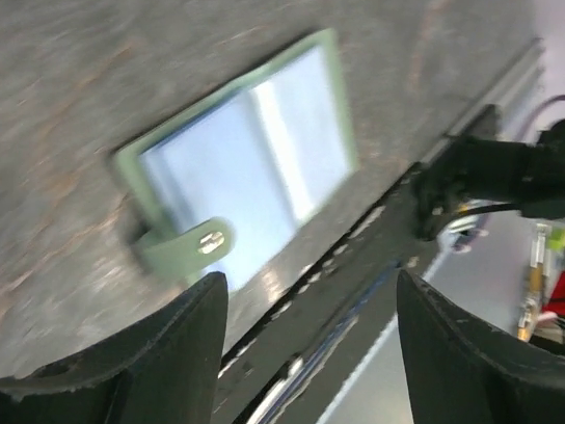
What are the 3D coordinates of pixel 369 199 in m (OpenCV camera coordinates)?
(0.070, -0.010, 0.357)

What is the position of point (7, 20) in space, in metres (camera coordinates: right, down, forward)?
(-0.097, -0.068, 0.167)

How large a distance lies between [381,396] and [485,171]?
242mm

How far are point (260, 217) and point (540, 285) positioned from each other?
2.499 feet

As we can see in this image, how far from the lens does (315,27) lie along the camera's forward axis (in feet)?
0.92

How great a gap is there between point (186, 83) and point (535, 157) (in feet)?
1.07

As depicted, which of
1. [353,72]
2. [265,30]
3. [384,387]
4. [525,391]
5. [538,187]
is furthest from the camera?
[384,387]

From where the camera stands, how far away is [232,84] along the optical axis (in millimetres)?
239

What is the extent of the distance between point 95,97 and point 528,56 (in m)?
0.60

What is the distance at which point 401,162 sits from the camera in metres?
0.39

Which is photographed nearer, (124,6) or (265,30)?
(124,6)

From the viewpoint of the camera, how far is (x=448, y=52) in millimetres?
416

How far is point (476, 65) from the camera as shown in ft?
1.54

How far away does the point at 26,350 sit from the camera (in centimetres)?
18.9

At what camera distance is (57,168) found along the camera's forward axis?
0.612 feet

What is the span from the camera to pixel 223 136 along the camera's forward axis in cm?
23.2

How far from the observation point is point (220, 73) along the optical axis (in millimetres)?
236

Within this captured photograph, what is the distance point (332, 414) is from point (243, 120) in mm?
258

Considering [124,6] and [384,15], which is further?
[384,15]

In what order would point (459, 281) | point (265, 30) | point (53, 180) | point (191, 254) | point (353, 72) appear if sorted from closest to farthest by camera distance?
point (53, 180) < point (191, 254) < point (265, 30) < point (353, 72) < point (459, 281)

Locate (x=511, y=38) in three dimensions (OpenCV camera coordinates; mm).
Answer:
(281, -212, 533)

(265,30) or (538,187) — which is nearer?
(265,30)

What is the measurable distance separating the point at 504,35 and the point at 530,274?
1.488ft
